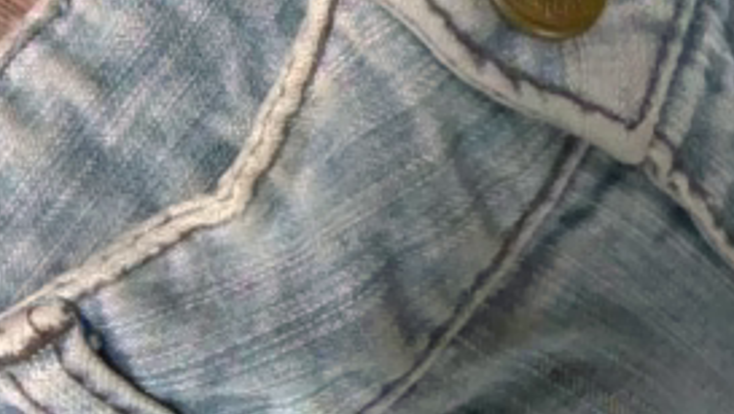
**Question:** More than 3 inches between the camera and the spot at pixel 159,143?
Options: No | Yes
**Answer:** Yes

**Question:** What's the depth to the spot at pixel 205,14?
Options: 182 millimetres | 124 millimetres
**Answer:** 124 millimetres

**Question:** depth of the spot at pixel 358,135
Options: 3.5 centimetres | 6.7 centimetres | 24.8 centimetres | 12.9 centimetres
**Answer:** 12.9 centimetres

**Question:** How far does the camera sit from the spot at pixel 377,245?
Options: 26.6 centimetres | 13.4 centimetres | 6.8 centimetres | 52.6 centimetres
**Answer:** 13.4 centimetres

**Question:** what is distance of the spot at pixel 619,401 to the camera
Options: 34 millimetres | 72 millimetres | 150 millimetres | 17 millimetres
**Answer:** 150 millimetres

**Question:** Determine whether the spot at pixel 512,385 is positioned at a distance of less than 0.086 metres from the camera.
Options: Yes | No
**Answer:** No

